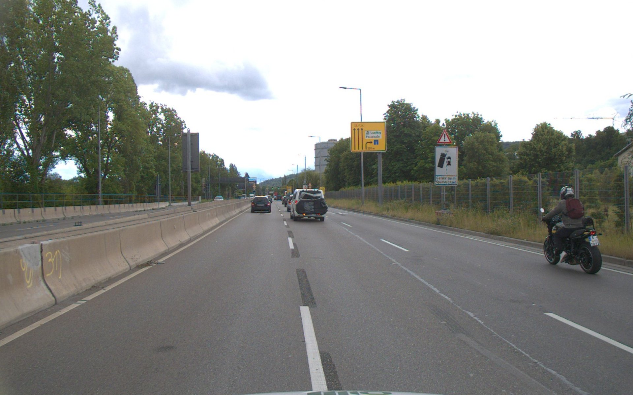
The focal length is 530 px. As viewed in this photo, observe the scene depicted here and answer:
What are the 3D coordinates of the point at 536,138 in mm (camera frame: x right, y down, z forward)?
(27885, -6956, 69138)

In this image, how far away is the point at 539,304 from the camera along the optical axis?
24.7ft

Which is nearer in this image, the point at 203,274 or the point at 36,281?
the point at 36,281

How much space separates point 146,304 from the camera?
24.7 ft

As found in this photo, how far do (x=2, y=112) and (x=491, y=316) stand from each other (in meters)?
39.0

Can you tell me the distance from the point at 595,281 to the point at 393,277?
3.60 metres

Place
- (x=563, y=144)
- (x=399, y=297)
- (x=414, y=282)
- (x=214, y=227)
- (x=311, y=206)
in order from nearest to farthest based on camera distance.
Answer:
(x=399, y=297) → (x=414, y=282) → (x=214, y=227) → (x=311, y=206) → (x=563, y=144)

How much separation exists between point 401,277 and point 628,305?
380 cm

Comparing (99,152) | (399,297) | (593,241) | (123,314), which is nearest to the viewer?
(123,314)

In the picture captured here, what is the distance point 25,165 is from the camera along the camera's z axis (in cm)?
5241

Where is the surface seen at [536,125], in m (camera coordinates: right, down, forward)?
(28.45, -8.75, 70.57)

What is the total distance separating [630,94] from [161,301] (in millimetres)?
42039

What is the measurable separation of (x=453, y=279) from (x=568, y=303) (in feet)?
8.51

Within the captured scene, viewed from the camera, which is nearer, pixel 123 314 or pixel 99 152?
pixel 123 314

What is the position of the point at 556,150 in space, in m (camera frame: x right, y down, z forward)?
(29.28, -5.19, 66.52)

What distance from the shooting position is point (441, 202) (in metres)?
32.2

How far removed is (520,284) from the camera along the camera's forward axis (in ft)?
30.6

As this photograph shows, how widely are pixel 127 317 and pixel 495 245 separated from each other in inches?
491

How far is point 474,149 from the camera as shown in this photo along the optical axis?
74.2 m

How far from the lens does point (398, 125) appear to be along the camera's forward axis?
2916 inches

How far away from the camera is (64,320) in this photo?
6.52 meters

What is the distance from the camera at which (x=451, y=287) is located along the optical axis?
9015 mm
